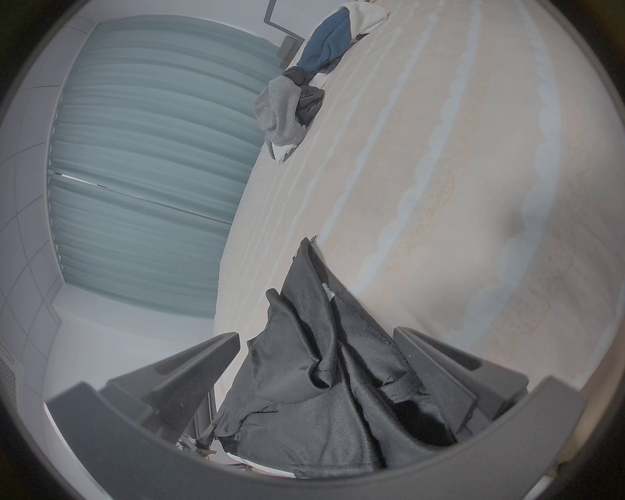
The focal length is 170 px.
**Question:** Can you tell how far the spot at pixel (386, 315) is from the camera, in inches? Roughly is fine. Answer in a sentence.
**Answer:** The estimated depth of the spot at pixel (386, 315) from the camera is 4 inches.

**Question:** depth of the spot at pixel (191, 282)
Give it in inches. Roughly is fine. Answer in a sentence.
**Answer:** The spot at pixel (191, 282) appears at a camera distance of 70 inches.

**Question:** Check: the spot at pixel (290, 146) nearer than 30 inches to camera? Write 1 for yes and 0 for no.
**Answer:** 1

